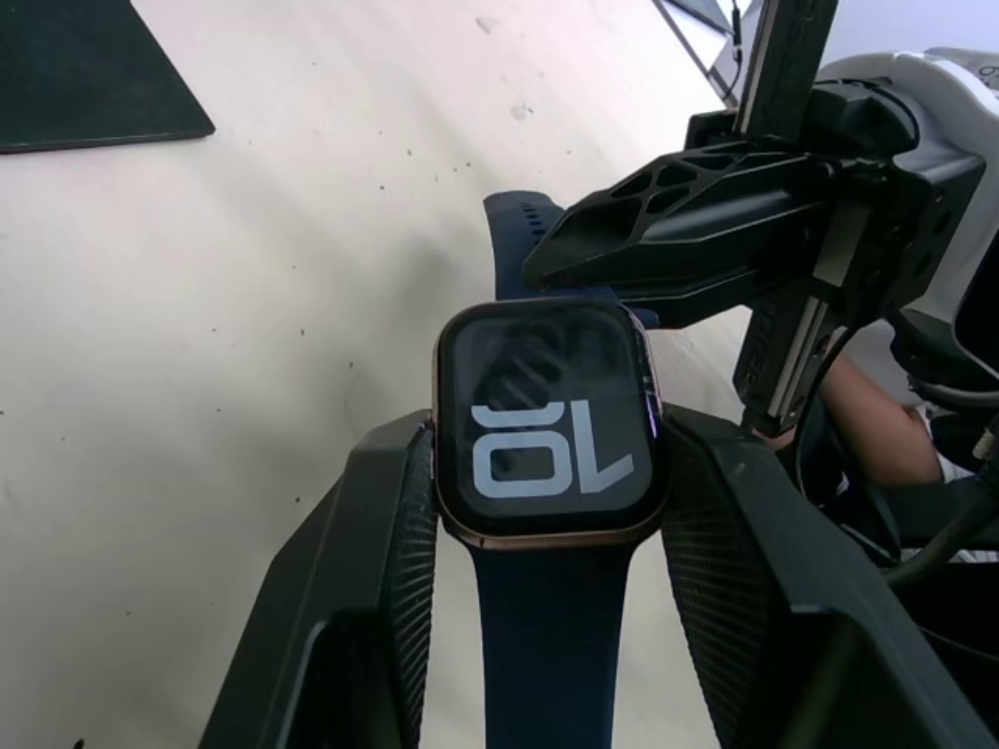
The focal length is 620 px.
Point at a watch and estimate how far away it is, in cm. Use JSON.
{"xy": [550, 467], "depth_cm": 8.9}
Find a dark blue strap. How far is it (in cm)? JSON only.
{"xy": [553, 601], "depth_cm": 9.3}
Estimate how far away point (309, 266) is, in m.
0.18
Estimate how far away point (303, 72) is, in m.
0.21
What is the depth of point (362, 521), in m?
0.07
